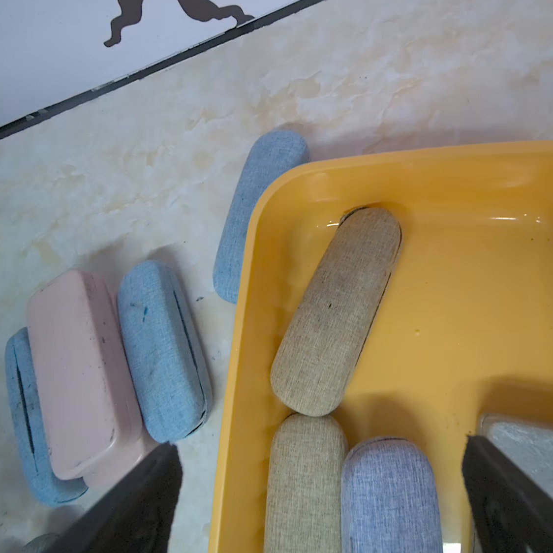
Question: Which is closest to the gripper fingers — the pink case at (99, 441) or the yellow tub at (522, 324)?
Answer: The yellow tub

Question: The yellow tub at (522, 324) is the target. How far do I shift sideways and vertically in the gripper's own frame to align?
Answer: 5.8 inches right and 2.2 inches down

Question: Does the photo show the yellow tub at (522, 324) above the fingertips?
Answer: Yes

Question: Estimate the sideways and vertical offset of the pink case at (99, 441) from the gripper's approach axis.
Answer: 7.1 inches left and 5.6 inches down

